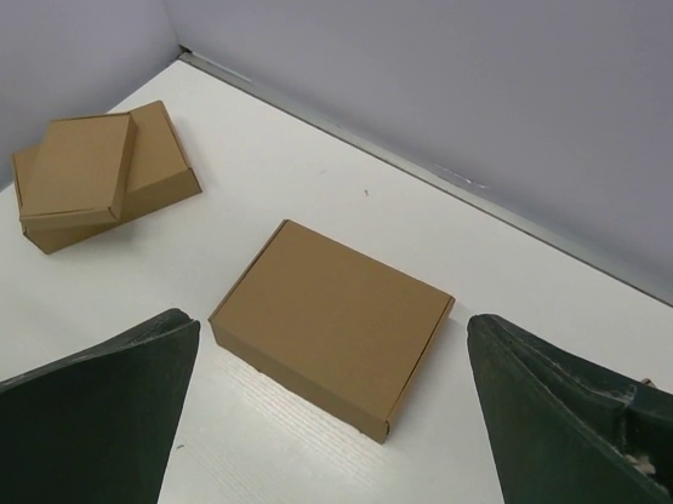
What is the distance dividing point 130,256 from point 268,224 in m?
0.218

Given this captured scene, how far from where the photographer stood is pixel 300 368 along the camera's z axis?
564 millimetres

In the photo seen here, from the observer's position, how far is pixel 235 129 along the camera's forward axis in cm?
87.1

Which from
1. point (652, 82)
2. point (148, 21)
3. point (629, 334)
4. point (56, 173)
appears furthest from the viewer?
point (148, 21)

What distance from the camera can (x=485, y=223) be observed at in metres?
0.735

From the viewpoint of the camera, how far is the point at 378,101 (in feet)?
2.555

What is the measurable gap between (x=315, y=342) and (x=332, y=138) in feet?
1.343

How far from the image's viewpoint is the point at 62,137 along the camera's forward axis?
0.749m

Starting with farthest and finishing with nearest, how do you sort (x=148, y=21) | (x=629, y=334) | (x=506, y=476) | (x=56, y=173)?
1. (x=148, y=21)
2. (x=56, y=173)
3. (x=629, y=334)
4. (x=506, y=476)

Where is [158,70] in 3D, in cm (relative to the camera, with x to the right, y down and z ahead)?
(-38.3, -38.9, 102.3)

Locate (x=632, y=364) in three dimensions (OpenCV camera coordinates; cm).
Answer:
(38.4, 14.5, 60.7)

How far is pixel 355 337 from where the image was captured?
0.581 meters

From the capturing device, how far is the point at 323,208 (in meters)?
0.764

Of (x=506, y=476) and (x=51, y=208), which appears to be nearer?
(x=506, y=476)

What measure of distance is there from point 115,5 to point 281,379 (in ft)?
2.477

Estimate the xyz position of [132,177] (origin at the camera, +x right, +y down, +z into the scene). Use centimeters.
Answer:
(-31.4, -11.5, 73.5)

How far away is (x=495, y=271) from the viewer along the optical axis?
690 mm

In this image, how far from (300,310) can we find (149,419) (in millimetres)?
493

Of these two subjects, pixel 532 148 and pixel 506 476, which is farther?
pixel 532 148

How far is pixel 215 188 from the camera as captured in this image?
798mm

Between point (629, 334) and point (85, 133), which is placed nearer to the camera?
point (629, 334)

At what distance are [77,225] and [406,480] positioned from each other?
1.859ft
